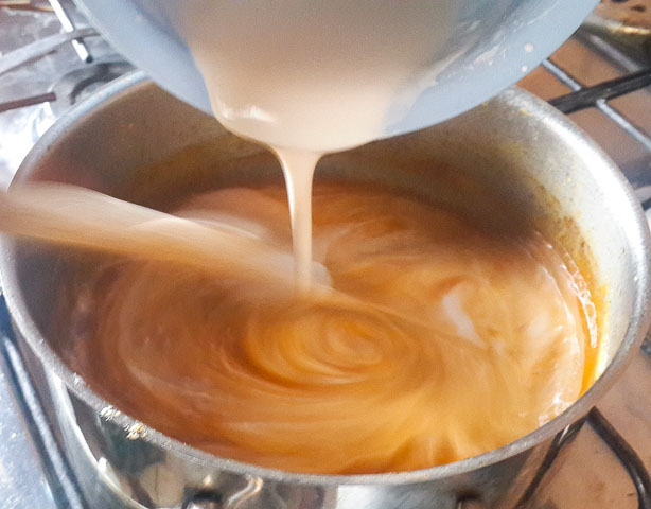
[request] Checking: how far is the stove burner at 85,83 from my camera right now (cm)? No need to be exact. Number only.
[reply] 56
